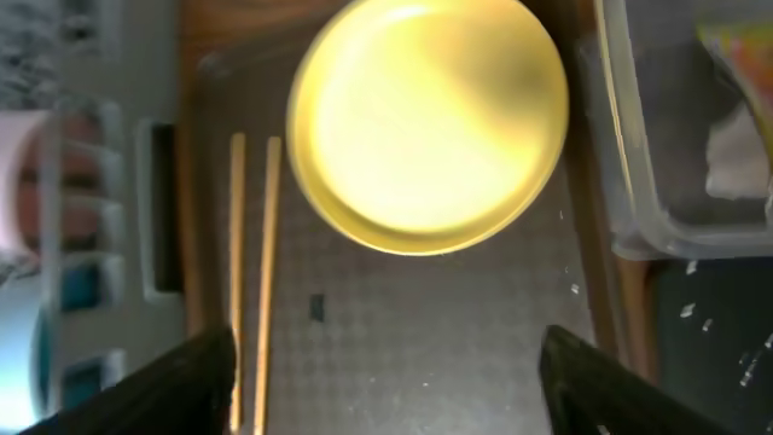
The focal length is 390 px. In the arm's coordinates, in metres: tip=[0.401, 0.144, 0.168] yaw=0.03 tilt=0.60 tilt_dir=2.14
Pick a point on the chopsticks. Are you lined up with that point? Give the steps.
Chopsticks: pixel (267, 278)
Going straight down, the gripper lands at: (472, 289)
Error right in the image ~ -0.157 m
Error up in the image ~ 0.003 m
Image right, in the arm's axes = (cos(yaw), sin(yaw)) = (cos(0.03), sin(0.03)) = (1.000, 0.030)
Image up, in the arm's axes = (-sin(yaw), cos(yaw)) = (-0.030, 1.000)
Move = error right * image right + error up * image up = -0.157 * (1.000, 0.030) + 0.003 * (-0.030, 1.000) = (-0.157, -0.002) m
New position = tip + move = (0.401, 0.144) + (-0.157, -0.002) = (0.244, 0.142) m
Length of the move = sqrt((-0.157)**2 + (-0.002)**2) = 0.157 m
Lined up (within 0.02 m)? 0.157 >= 0.02, so no
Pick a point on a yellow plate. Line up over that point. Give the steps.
Yellow plate: pixel (430, 121)
Going straight down, the gripper lands at: (472, 289)
Error right in the image ~ -0.027 m
Error up in the image ~ 0.115 m
Image right, in the arm's axes = (cos(yaw), sin(yaw)) = (cos(0.03), sin(0.03)) = (1.000, 0.030)
Image up, in the arm's axes = (-sin(yaw), cos(yaw)) = (-0.030, 1.000)
Move = error right * image right + error up * image up = -0.027 * (1.000, 0.030) + 0.115 * (-0.030, 1.000) = (-0.030, 0.114) m
New position = tip + move = (0.401, 0.144) + (-0.030, 0.114) = (0.371, 0.258) m
Length of the move = sqrt((-0.030)**2 + 0.114**2) = 0.118 m
Lined up before the move (within 0.02 m)? 0.118 >= 0.02, so no
